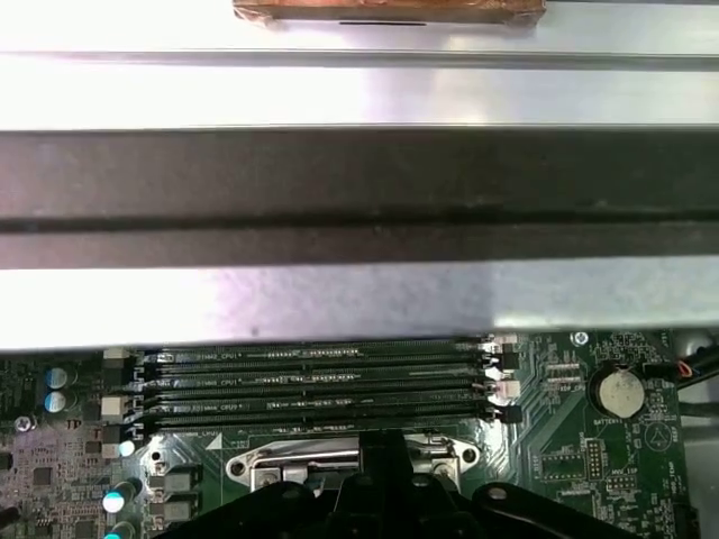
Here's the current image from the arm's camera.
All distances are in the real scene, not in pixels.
From pixel (21,420) to pixel (521,350) it is 8.0 inches.
The z-distance from the camera to pixel (21,420) is 6.8 inches.
Relative to the camera, pixel (425,482) sits at a depth of 4.4 inches.
The distance between the lens and pixel (97,107) is 8.3 inches.
